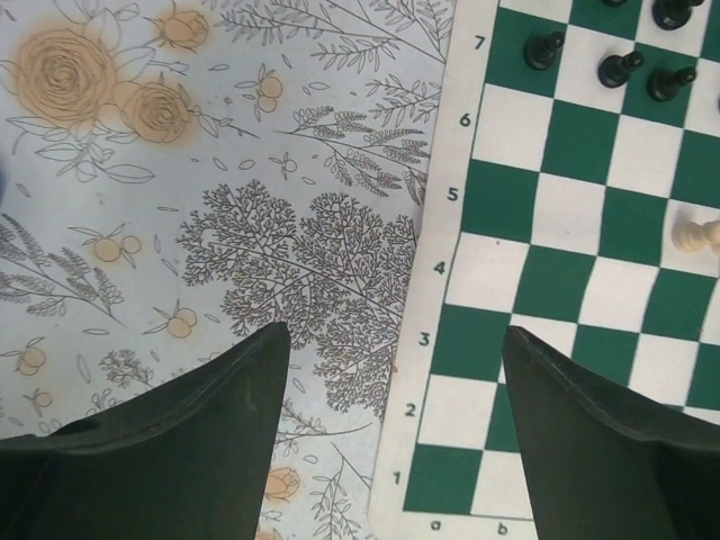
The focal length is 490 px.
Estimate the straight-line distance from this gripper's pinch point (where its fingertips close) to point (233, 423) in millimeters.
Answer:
63

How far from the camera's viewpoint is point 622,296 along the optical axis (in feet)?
0.80

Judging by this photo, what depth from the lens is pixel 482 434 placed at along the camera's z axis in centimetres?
24.8

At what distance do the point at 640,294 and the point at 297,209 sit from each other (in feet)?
0.60

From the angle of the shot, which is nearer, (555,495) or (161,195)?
(555,495)

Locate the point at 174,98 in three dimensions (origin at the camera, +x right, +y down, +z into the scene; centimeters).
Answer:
(-8.3, -7.8, 22.8)

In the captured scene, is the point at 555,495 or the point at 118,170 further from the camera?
the point at 118,170

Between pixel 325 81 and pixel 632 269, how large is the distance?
183 millimetres

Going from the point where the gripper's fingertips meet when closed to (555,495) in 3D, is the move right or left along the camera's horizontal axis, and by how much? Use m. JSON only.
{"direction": "right", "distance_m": 0.030}

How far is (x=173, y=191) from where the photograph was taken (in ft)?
0.76

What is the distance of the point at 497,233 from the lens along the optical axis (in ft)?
0.78

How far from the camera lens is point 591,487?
0.265 feet

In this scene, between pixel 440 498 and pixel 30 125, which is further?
pixel 440 498

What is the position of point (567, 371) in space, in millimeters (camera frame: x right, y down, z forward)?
(45, 22, 100)

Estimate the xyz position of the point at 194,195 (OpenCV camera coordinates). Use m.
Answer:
(-0.076, -0.035, 0.232)

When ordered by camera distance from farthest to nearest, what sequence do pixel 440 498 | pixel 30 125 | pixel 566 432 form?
pixel 440 498, pixel 30 125, pixel 566 432

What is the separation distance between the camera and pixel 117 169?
9.04 inches

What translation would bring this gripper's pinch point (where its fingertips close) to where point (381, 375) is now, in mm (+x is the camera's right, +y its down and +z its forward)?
(-1, 33, 95)

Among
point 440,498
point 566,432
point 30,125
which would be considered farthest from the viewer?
point 440,498

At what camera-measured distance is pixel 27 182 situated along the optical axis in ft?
0.75

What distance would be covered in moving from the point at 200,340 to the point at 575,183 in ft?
0.66

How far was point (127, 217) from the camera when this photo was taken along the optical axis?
0.23 metres

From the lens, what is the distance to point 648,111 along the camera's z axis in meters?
0.24

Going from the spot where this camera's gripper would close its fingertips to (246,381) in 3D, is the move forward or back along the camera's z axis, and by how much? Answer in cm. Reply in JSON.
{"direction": "back", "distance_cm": 4.1}

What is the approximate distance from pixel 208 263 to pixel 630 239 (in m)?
0.21

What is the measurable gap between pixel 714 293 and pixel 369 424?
0.20 metres

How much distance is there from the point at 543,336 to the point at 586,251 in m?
0.05
